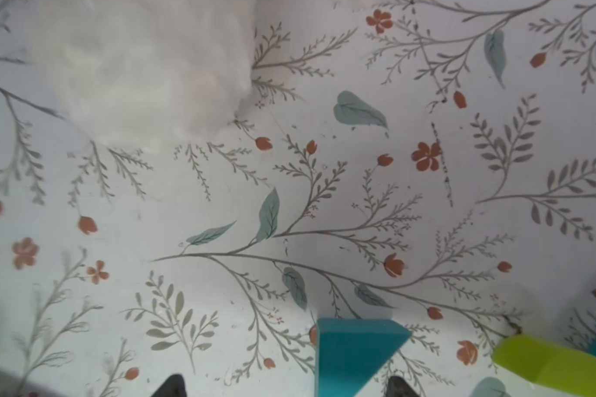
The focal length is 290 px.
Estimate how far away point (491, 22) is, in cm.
17.1
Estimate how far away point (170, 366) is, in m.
0.159
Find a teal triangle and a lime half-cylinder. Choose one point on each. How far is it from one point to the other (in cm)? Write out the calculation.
Teal triangle: at (350, 357), depth: about 12.8 cm
Lime half-cylinder: at (553, 369), depth: about 12.3 cm
Gap across the image: about 8.5 cm
Depth gap = 12.8 - 12.3 = 0.5 cm
Distance = sqrt(gap across the image^2 + depth gap^2) = sqrt(8.5^2 + 0.5^2) = 8.5 cm
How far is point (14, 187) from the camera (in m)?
0.173
